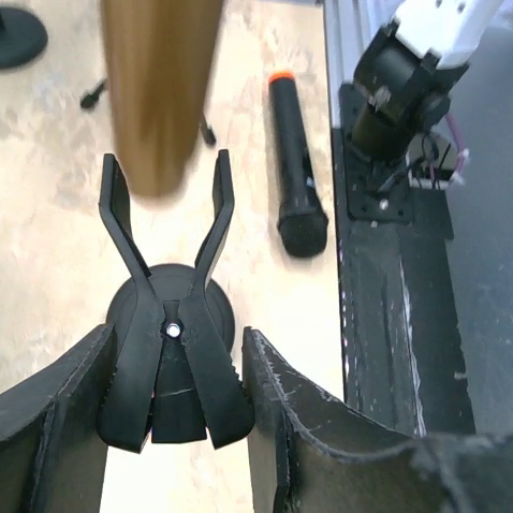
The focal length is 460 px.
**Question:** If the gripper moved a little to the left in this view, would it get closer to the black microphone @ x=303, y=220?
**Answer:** no

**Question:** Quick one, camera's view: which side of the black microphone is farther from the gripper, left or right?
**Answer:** right

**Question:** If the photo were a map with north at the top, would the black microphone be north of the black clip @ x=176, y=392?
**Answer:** yes

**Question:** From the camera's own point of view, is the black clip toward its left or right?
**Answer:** left

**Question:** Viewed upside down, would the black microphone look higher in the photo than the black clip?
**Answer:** no

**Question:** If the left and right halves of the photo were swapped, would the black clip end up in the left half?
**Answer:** no

